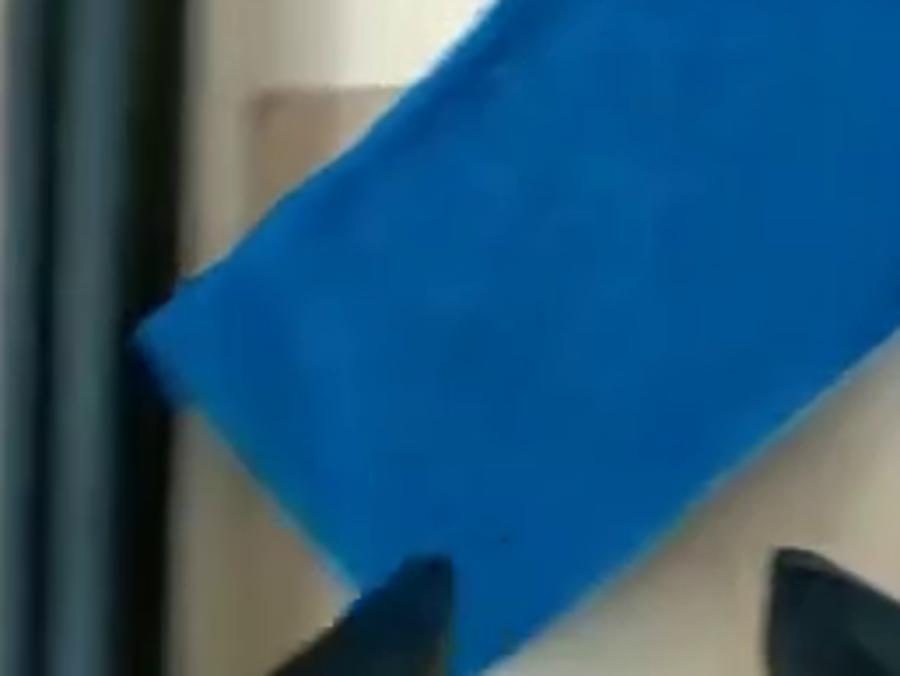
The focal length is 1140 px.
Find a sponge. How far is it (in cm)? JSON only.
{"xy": [639, 208], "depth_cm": 12.1}
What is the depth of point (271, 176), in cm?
15.5
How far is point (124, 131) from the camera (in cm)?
14.7
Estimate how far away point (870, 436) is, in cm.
13.8
